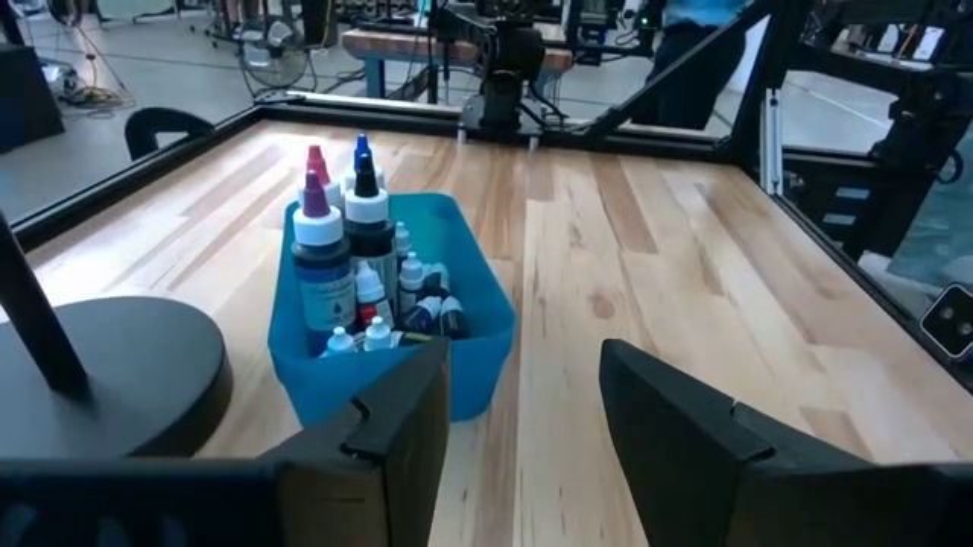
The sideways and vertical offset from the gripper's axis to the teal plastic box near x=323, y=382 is 9 centimeters left and 7 centimeters down.
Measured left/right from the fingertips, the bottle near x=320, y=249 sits 11 centimeters left.
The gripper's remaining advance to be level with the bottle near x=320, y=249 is 17 centimeters.
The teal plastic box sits 24 centimeters from the camera.
